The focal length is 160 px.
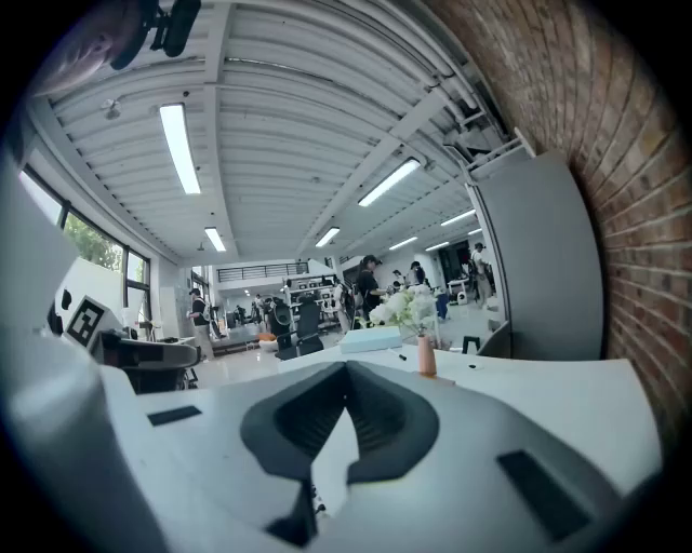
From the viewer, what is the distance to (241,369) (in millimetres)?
2420

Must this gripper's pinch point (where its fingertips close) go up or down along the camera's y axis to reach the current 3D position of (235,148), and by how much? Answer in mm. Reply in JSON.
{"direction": "up", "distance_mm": 1618}

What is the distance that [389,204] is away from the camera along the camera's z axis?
3598mm

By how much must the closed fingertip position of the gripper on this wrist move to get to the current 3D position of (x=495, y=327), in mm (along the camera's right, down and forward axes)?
(2169, 653, 1746)

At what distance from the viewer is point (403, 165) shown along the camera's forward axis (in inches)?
71.65

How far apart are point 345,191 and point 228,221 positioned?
2245 millimetres

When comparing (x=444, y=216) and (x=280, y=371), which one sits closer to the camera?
(x=280, y=371)

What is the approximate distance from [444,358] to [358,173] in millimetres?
2625

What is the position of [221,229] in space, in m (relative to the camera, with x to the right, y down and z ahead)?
(-2.711, -1.075, 2.917)

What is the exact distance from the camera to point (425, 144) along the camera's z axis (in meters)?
1.861

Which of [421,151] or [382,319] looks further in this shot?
[421,151]

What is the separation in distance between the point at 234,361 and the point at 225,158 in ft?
12.120

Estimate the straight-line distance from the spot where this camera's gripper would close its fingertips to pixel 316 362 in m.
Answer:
0.776

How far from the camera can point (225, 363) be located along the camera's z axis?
2.759 meters

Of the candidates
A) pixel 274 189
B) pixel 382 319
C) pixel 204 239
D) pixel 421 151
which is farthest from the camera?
pixel 204 239

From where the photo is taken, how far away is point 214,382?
1.873 meters

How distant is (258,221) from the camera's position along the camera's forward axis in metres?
3.159

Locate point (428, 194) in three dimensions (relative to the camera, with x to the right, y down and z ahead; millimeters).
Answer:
(1852, -1936, 3271)

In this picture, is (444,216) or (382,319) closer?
(382,319)

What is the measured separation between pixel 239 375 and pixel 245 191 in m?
3.009

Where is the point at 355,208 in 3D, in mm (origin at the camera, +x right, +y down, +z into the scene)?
(173, -1609, 3546)

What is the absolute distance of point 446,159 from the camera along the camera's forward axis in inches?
85.95

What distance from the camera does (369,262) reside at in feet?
7.624

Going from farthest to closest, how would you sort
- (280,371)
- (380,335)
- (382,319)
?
(380,335)
(280,371)
(382,319)

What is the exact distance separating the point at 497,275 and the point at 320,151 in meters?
2.353

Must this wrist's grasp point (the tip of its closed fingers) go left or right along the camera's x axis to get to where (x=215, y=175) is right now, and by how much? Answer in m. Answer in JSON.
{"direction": "left", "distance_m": 1.690}

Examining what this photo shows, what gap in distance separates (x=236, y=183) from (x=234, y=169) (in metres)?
0.290
